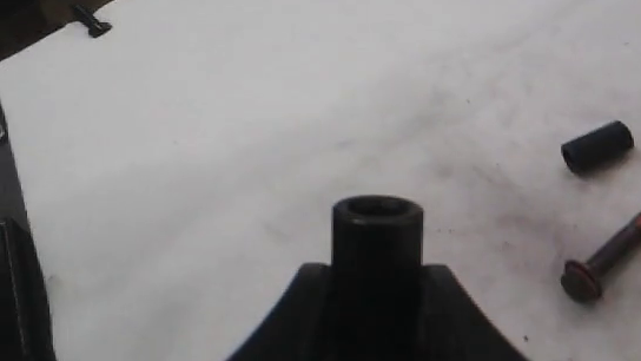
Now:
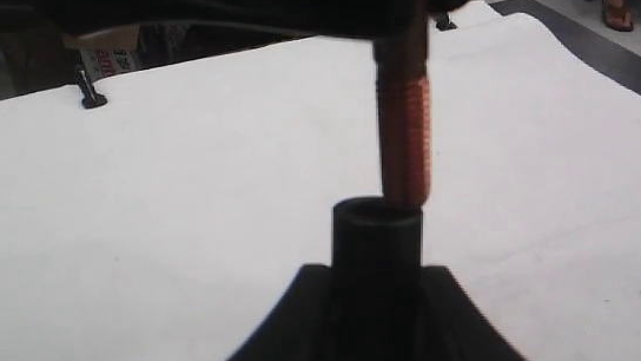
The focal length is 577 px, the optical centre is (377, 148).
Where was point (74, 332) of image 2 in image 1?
[159, 204]
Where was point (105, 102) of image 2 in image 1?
[110, 28]
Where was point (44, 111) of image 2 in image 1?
[57, 51]
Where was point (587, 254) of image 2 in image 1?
[599, 13]
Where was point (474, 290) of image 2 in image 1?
[501, 73]
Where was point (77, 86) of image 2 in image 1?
[78, 22]
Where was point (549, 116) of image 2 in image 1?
out of view
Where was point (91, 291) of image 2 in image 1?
[161, 172]
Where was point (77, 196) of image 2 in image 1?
[117, 107]
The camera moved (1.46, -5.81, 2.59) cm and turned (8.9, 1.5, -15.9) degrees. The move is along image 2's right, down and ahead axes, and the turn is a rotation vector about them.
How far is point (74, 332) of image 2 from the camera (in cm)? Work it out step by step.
Same point in image 1: (159, 204)
Lens distortion: small
Without the rotation = (159, 204) rotated by (-8.9, -1.5, 15.9) degrees = (117, 230)
Parallax in y = 230 - 332 = -102 px
Pixels from centre = 230 - 148 = 82 px
Depth = (focal length × move down - pixels from centre × move ahead) / parallax = (577 × (-5.81) - 82 × 2.59) / (-102) = (-3352.37 - 212.38) / (-102) = -3564.75 / (-102) = 34.9 cm
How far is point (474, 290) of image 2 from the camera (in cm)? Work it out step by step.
Same point in image 1: (501, 73)
Lens distortion: small
Without the rotation = (501, 73) rotated by (-8.9, -1.5, 15.9) degrees = (488, 196)
Parallax in y = 196 - 290 = -94 px
Pixels from centre = 196 - 148 = 48 px
Depth = (focal length × move down - pixels from centre × move ahead) / parallax = (577 × (-5.81) - 48 × 2.59) / (-94) = (-3352.37 - 124.32) / (-94) = -3476.69 / (-94) = 37.0 cm
